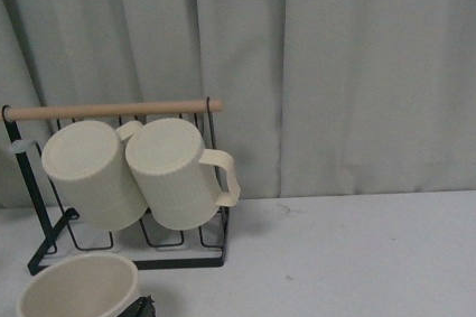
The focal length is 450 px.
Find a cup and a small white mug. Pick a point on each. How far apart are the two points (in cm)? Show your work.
Cup: at (170, 160), depth ≈ 41.7 cm
Small white mug: at (83, 157), depth ≈ 42.2 cm
Difference in the image plane ≈ 8.5 cm
Depth difference = 42.2 − 41.7 = 0.5 cm
Straight-line distance = √(difference in the image plane² + depth difference²) = √(8.5² + 0.5²) = 8.5 cm
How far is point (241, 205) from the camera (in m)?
0.630
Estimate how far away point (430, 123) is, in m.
0.565
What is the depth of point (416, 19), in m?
0.489
